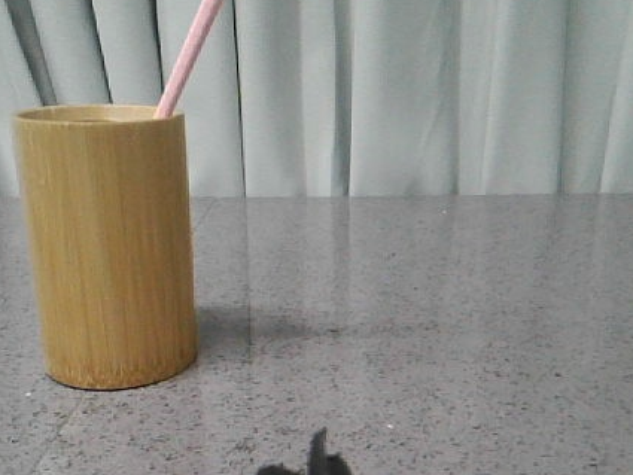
Rotate the picture 90 degrees anticlockwise: which edge, bottom or top, is the holder at pixel (110,243) now closer to? bottom
Which side edge of the frame is the holder at pixel (110,243) farthest from: left or right? right
